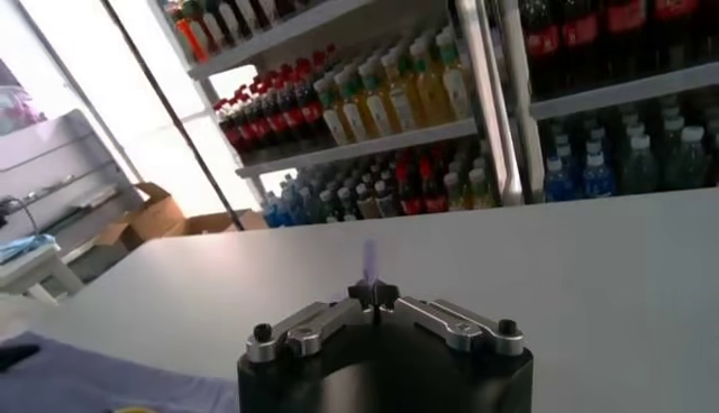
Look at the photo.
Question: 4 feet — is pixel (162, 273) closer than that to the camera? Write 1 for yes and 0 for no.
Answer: 1

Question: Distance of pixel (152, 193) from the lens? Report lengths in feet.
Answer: 9.0 feet

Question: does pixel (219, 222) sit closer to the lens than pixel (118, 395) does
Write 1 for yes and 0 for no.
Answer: 0

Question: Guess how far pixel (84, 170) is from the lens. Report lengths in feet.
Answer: 9.2 feet

